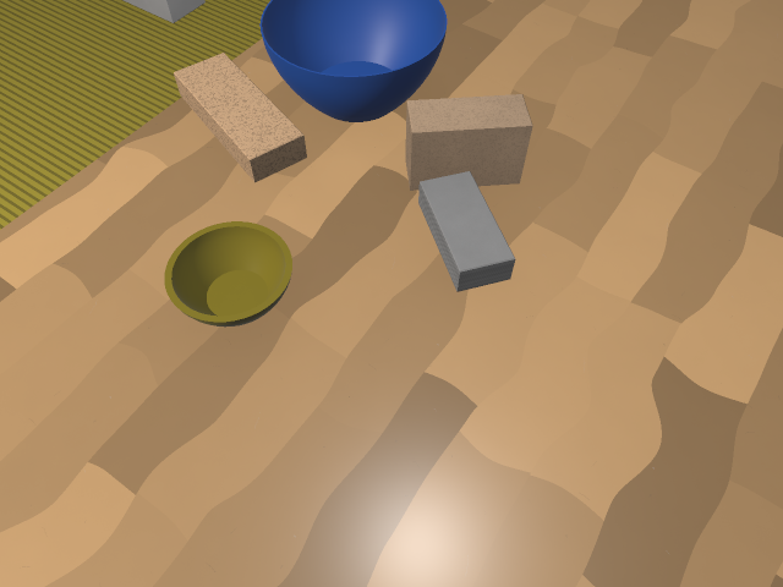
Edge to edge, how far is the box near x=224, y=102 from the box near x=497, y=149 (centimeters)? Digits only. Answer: 8
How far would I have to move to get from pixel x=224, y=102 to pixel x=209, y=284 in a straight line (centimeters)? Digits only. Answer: 18
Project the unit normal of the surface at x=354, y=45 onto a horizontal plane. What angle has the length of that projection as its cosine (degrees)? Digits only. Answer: 37
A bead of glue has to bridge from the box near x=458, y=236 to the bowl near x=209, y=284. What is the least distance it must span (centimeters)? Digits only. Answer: 11
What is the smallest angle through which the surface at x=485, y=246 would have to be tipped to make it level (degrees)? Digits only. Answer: 0
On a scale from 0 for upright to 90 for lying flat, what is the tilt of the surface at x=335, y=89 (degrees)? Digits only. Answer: 12
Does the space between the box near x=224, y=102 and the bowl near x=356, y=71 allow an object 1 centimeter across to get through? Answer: Yes.
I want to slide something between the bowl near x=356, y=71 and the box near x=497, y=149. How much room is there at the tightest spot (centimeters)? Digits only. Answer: 2
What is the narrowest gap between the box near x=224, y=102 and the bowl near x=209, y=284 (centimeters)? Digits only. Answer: 7
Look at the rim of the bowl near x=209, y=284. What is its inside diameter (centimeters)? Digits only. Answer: 8
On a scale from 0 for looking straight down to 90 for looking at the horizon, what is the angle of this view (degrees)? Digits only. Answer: 35
